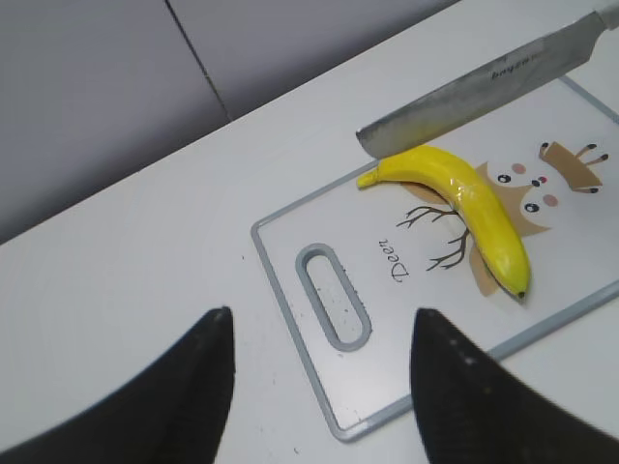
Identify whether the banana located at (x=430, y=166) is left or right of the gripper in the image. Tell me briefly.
It's right for the banana located at (x=430, y=166).

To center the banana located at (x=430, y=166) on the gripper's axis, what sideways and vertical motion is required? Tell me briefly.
Move 104 mm right and 36 mm down.

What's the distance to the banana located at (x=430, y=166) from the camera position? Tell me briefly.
The camera is 435 mm from the banana located at (x=430, y=166).

